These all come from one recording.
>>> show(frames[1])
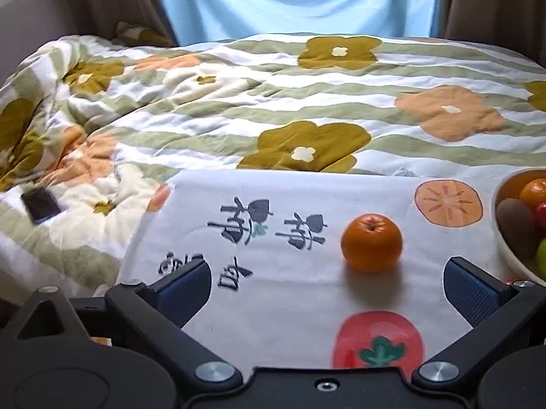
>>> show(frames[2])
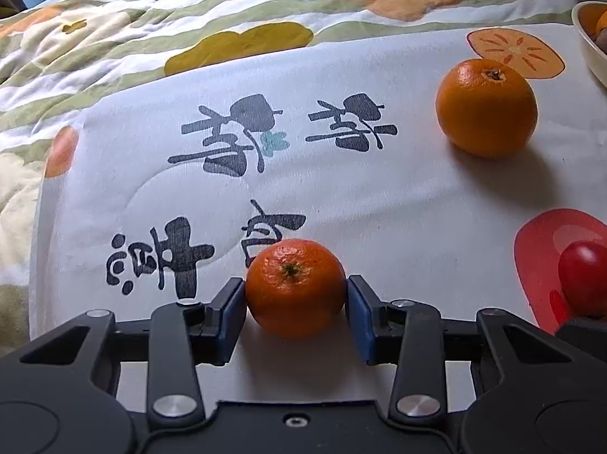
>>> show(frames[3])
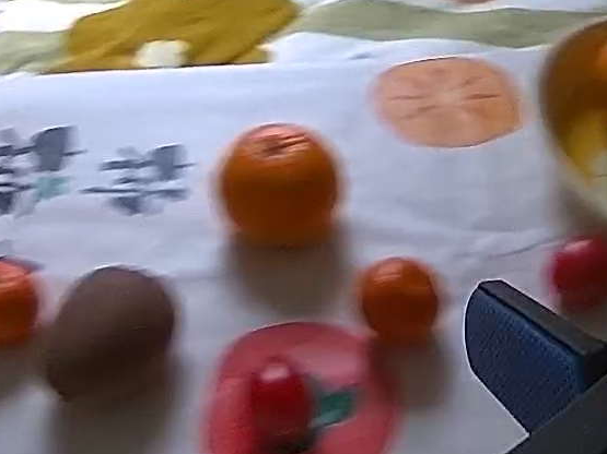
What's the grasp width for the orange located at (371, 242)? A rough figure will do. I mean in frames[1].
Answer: 6 centimetres
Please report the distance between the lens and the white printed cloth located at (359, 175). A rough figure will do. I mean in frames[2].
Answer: 21 centimetres
